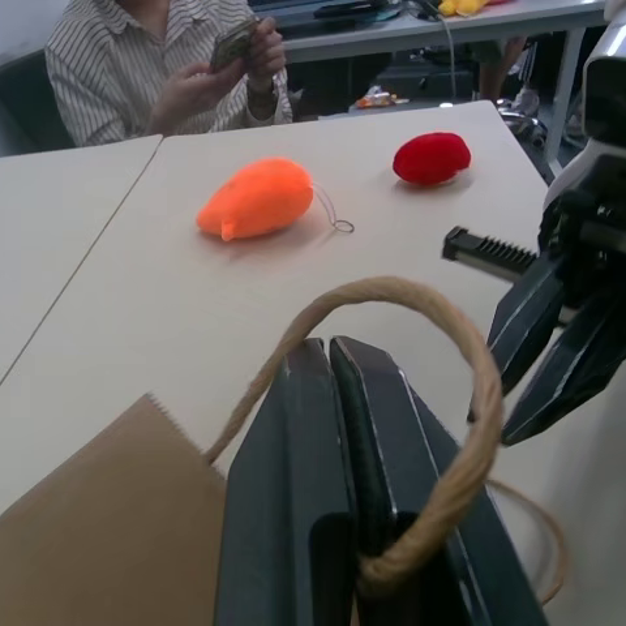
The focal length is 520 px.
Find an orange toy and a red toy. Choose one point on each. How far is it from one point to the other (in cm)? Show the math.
Orange toy: pixel (269, 192), depth ≈ 46.2 cm
Red toy: pixel (432, 157), depth ≈ 48.5 cm
Offset across the image ≈ 15.9 cm
Depth offset = 48.5 - 46.2 = 2.3 cm
Distance = sqrt(offset across the image^2 + depth offset^2) = sqrt(15.9^2 + 2.3^2) = 16.1 cm
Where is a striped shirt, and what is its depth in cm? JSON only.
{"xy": [110, 68], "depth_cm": 85.8}
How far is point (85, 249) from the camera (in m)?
0.506
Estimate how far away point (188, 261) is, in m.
0.460
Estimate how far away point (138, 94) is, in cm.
87.6
